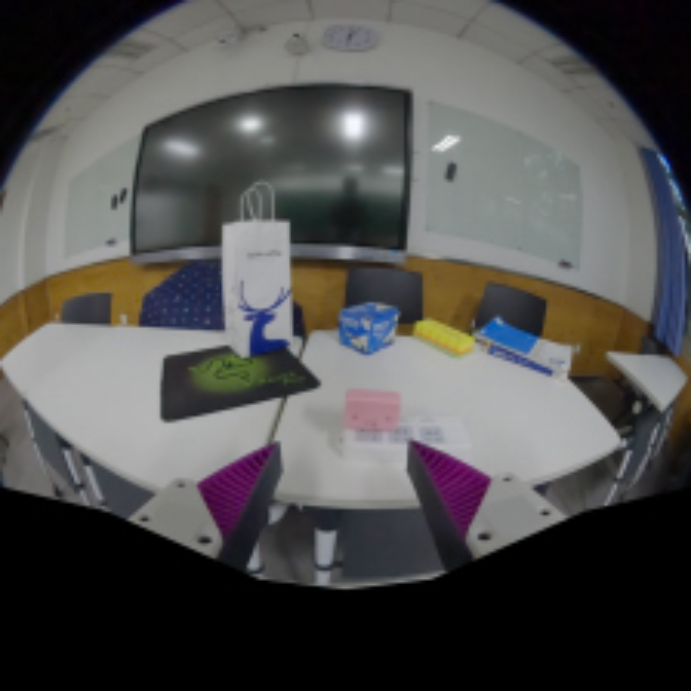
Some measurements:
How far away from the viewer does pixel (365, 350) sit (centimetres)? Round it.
60cm

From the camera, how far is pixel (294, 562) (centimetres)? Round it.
74cm

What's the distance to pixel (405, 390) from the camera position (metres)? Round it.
0.49m

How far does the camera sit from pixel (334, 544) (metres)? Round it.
0.48m

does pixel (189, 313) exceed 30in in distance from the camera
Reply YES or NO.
YES

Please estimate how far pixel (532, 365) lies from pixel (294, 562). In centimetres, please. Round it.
103cm

